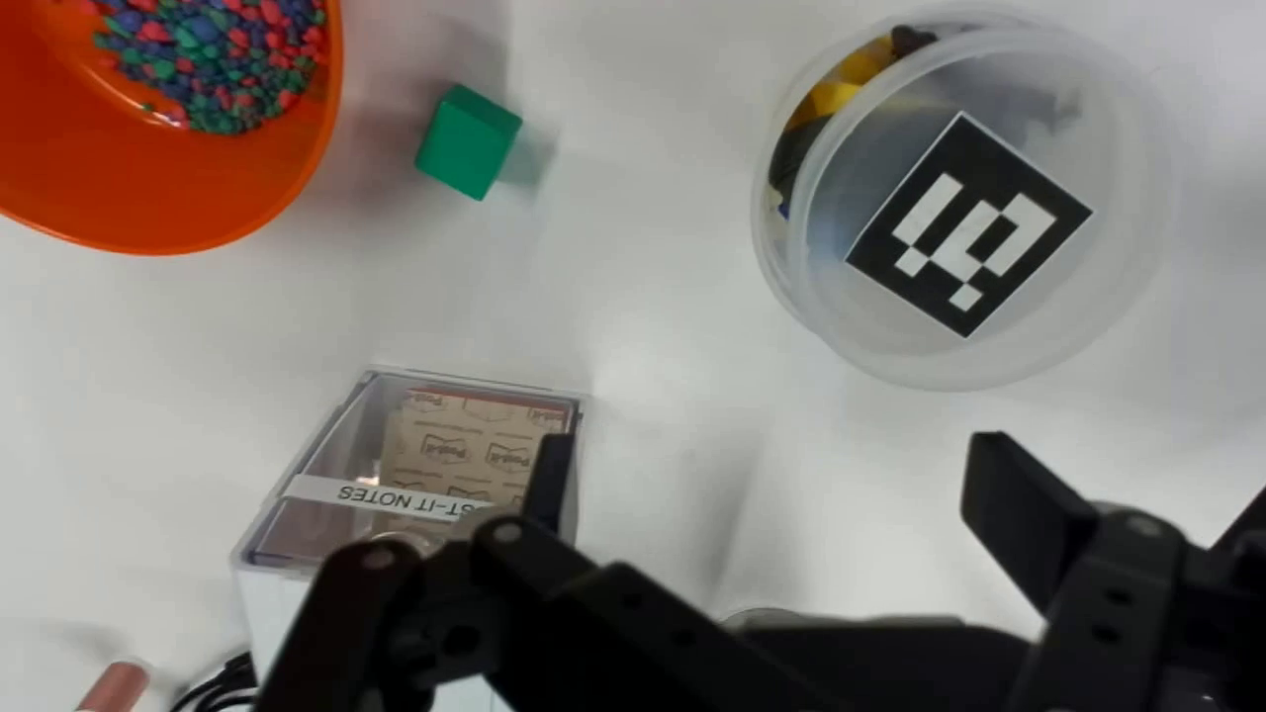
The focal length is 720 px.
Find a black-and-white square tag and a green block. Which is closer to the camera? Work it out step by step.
Black-and-white square tag: at (977, 219), depth ≈ 24.0 cm
Green block: at (472, 132), depth ≈ 27.5 cm
Compare the depths: 24.0 < 27.5
Closer to the camera: black-and-white square tag
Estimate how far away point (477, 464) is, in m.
0.354
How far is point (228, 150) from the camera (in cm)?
29.4
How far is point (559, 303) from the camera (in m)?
0.344
